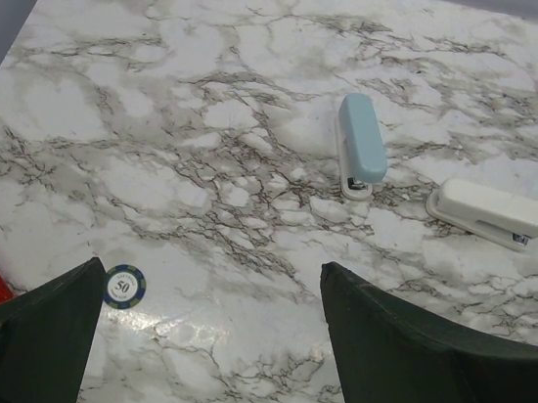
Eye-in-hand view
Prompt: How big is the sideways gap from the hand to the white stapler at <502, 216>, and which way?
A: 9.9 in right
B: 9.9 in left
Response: A

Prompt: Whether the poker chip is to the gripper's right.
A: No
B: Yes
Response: A

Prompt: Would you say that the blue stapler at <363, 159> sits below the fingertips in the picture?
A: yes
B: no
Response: B

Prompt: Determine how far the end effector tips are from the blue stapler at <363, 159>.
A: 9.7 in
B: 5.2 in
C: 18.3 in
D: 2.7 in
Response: A

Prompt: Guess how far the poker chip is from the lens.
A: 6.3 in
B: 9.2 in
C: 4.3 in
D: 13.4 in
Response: D

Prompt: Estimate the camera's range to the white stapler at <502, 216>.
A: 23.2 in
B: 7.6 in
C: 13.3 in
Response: C

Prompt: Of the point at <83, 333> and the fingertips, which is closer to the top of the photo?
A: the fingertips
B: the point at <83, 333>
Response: A

